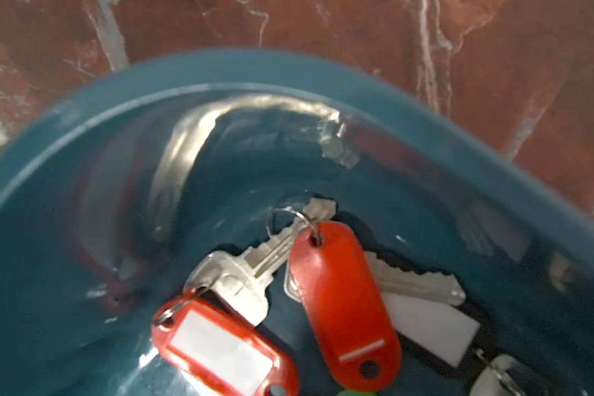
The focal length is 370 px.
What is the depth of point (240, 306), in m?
0.113
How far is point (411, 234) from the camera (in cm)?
11.0
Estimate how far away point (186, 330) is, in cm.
11.0
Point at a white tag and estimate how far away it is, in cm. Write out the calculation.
Position in the image: (202, 340)
Opposite edges: (179, 325), (262, 381)
Apparent size = √((262 - 179)² + (381 - 325)²) = 100 px
Real size ≈ 3.0 cm
Distance = focal length · real size / apparent size = 370 · 3.0 / 100 = 11.1 cm
